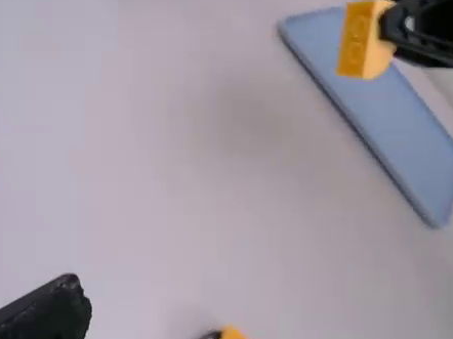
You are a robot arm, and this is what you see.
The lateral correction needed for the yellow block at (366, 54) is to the right.
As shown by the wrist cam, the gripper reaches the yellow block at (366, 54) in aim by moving up.
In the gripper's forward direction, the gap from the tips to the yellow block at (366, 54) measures 17.1 cm.
